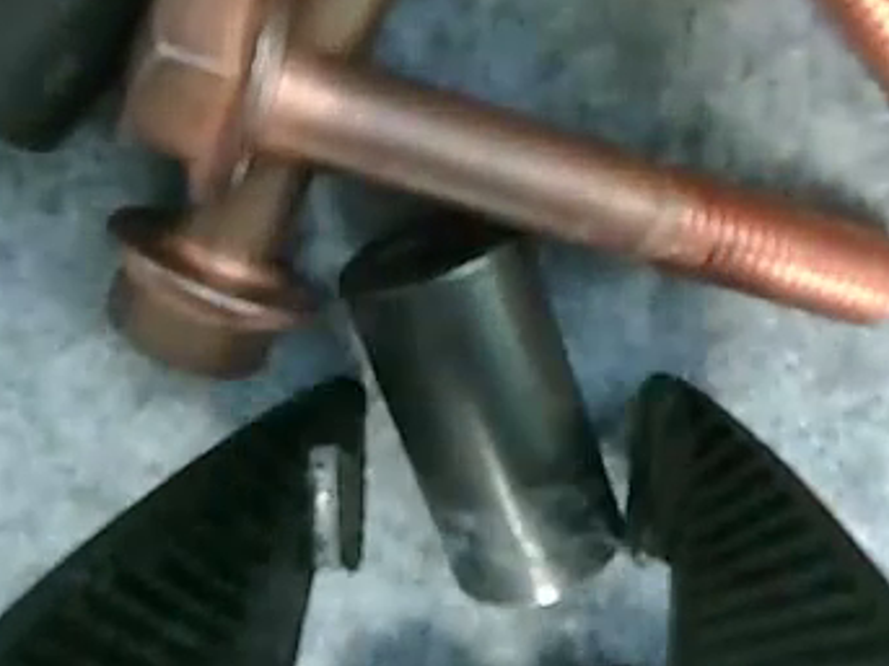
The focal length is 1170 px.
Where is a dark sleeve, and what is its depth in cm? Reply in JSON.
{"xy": [488, 408], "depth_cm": 10.7}
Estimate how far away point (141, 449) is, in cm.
12.2
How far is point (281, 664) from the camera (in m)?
0.100
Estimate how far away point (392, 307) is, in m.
0.106
